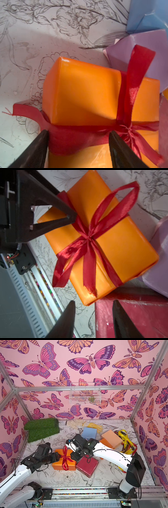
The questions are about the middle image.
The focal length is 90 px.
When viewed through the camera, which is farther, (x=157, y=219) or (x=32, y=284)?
(x=32, y=284)

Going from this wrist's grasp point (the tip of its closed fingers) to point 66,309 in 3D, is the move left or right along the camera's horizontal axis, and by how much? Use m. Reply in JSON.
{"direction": "left", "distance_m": 0.025}

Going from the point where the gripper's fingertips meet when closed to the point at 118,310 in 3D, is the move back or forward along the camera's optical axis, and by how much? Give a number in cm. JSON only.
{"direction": "back", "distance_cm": 1.8}

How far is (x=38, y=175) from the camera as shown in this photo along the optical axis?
14.6cm

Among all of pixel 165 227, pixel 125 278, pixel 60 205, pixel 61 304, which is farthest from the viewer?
pixel 61 304

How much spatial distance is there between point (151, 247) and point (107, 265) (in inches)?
2.71

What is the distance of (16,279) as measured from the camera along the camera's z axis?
14.12 inches

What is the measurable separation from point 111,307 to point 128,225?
140mm

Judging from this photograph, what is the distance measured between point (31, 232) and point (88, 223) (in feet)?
0.269

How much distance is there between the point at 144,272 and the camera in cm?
13.2

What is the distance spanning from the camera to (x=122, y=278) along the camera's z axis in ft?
0.458

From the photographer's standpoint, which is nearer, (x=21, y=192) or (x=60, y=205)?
(x=21, y=192)

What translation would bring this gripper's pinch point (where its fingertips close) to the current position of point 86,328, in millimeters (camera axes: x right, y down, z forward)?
(-2, 146, 176)

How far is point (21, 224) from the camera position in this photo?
102mm

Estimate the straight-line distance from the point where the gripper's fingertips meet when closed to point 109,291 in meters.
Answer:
0.060

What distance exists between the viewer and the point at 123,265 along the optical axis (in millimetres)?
139

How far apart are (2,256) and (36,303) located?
20.0cm

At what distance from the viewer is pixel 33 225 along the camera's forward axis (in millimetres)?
117

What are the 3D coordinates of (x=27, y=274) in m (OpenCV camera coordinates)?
(-0.188, 0.064, 0.344)

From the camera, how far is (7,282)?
37.3 cm

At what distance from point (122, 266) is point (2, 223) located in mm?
149

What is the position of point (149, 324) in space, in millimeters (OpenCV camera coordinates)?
(113, 113, 153)

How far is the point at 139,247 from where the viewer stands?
0.131 metres

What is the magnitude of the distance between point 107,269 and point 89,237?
0.178 feet

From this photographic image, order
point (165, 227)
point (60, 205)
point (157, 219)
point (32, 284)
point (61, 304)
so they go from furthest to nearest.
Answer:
point (32, 284), point (61, 304), point (157, 219), point (165, 227), point (60, 205)

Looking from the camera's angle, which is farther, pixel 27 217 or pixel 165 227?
pixel 165 227

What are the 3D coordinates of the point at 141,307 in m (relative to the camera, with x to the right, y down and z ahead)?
(0.102, 0.087, 0.158)
